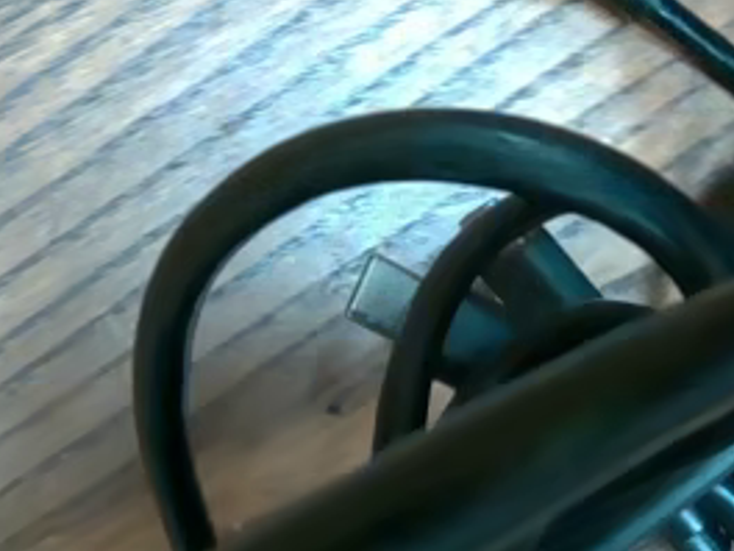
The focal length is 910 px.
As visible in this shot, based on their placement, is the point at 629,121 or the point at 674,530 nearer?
the point at 674,530

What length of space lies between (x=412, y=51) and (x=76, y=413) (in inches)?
3.00

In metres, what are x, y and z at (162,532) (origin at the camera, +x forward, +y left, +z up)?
(0.137, 0.031, -0.039)

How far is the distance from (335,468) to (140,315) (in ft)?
0.12

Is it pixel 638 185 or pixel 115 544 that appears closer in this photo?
pixel 638 185

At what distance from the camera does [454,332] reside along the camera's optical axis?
0.11m

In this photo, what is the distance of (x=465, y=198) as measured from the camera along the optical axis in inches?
5.65

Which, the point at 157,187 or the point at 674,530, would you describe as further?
the point at 157,187

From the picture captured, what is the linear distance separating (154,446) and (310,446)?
23mm

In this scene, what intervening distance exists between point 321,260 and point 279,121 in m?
0.02

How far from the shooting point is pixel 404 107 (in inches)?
5.67

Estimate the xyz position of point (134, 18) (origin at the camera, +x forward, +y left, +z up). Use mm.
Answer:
(144, 35, 39)

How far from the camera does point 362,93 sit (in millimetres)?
144

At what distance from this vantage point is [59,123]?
0.14 meters

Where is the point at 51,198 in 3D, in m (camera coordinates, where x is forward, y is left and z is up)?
(0.141, 0.048, 0.011)

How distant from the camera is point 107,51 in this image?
0.14 meters

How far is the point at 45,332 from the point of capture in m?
0.14

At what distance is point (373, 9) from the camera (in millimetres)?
145

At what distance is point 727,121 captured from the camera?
5.77 inches

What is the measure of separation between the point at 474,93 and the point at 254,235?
0.135 feet
